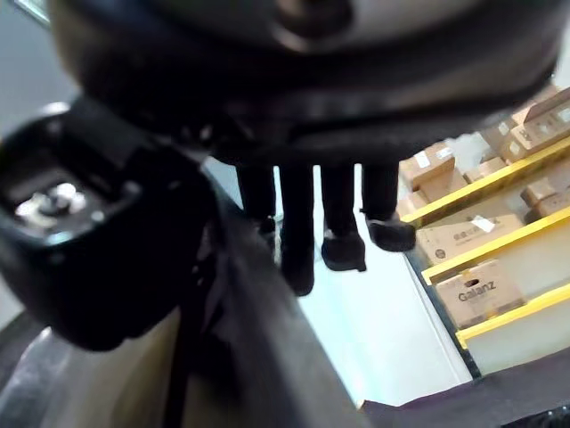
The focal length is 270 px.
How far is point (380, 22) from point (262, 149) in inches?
1.30

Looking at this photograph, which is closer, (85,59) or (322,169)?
(85,59)

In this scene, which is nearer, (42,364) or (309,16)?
(309,16)

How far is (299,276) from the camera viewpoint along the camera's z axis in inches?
4.52

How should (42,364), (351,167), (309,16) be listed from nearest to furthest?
(309,16) → (42,364) → (351,167)

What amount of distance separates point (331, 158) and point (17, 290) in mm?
68

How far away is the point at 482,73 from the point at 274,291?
0.059 metres

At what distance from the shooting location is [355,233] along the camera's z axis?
130 millimetres

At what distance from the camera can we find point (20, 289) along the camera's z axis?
0.045 m

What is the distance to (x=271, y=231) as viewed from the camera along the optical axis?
0.123 m

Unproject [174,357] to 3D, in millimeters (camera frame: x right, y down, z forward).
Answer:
(-27, 32, 63)

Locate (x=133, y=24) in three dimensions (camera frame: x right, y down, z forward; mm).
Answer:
(-25, -31, 42)

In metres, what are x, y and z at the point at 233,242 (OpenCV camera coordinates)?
(-0.014, 0.006, 0.066)

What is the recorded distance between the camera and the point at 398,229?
119 mm

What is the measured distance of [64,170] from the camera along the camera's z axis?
5.0 centimetres

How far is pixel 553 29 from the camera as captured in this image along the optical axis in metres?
0.046

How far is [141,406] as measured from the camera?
2.36 inches

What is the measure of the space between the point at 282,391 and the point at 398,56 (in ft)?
0.204

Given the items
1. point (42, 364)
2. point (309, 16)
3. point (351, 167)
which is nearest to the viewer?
point (309, 16)

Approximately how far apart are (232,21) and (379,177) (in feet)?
0.269

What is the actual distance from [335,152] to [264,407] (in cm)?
5.6

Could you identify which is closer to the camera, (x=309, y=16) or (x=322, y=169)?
(x=309, y=16)

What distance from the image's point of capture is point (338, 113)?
54mm
